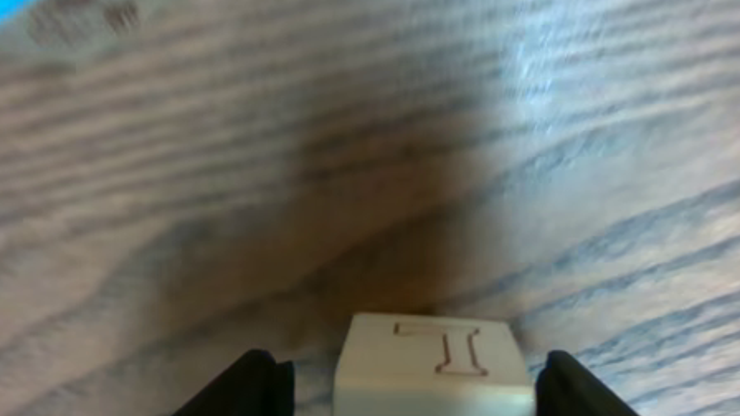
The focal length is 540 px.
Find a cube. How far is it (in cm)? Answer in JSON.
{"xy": [435, 401], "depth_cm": 7.8}
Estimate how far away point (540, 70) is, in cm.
10.2
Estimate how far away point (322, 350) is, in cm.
11.2
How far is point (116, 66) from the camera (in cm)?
10.7
